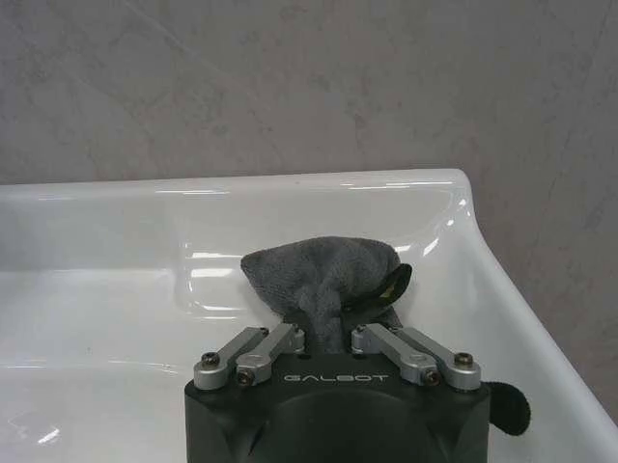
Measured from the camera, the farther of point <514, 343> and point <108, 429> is point <108, 429>.
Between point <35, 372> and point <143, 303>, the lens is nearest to point <35, 372>.
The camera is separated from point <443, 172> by 27.9 centimetres.
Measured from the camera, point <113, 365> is 23.8 centimetres away.
